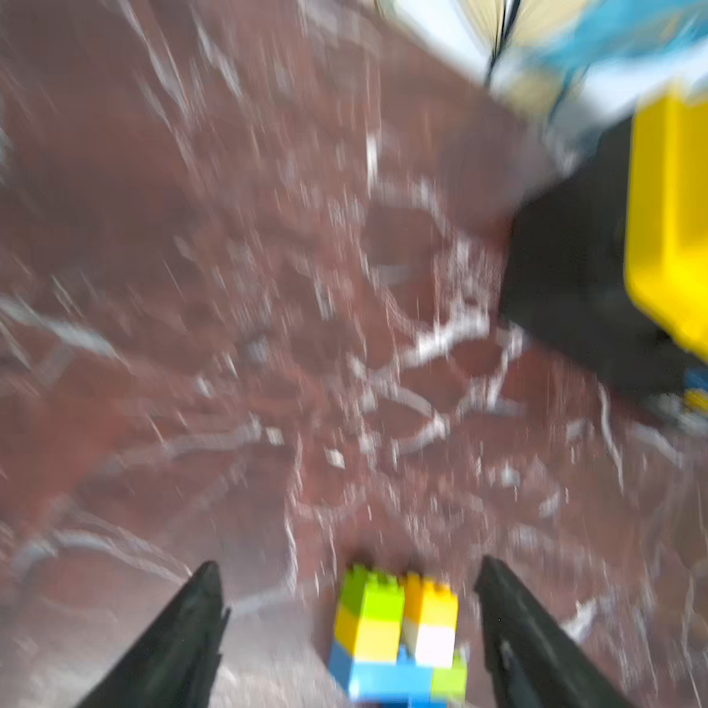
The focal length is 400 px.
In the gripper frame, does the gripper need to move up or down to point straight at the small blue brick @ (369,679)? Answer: down
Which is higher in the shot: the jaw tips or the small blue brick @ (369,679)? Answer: the jaw tips
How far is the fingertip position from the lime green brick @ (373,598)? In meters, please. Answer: 0.195
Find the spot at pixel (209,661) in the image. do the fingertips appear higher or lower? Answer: higher
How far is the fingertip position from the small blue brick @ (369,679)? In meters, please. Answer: 0.213
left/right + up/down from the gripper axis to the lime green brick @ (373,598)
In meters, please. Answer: right by 0.016, then down by 0.166
